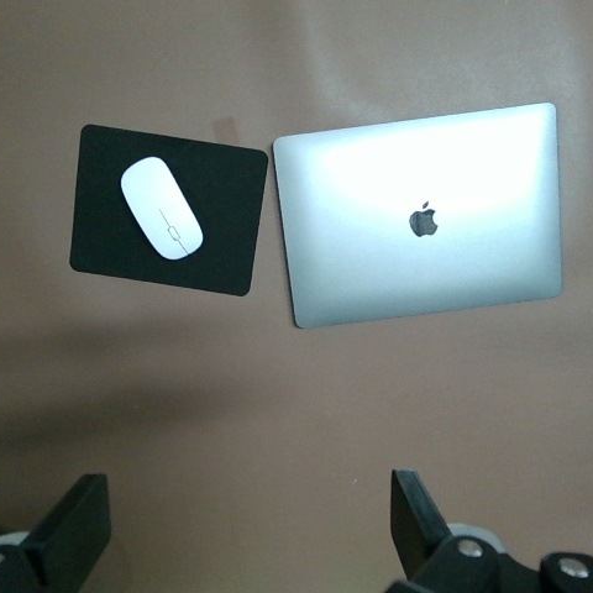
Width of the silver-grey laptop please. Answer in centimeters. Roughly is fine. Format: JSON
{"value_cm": 21}
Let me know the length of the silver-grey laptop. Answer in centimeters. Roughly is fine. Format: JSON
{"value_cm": 30}
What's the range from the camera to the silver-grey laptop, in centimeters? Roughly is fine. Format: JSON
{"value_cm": 52}
